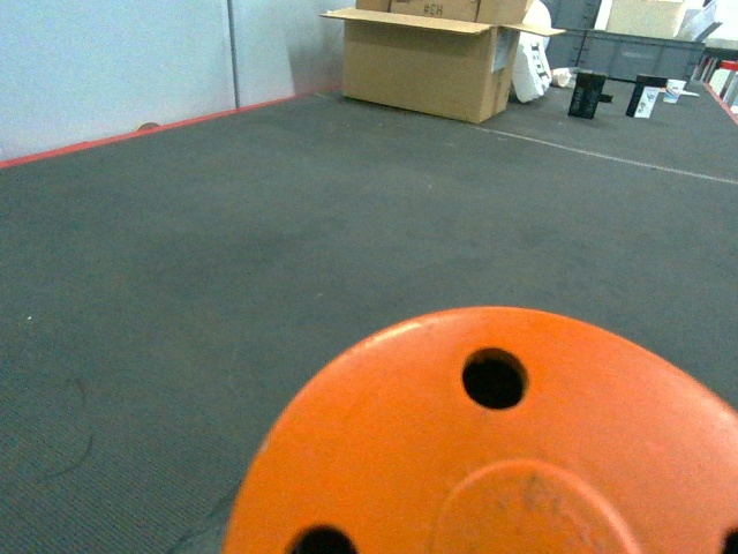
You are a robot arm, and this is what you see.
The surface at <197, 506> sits 0.306 m from the camera.
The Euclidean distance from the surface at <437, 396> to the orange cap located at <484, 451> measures 0.011 m.
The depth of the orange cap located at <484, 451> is 0.066 m.
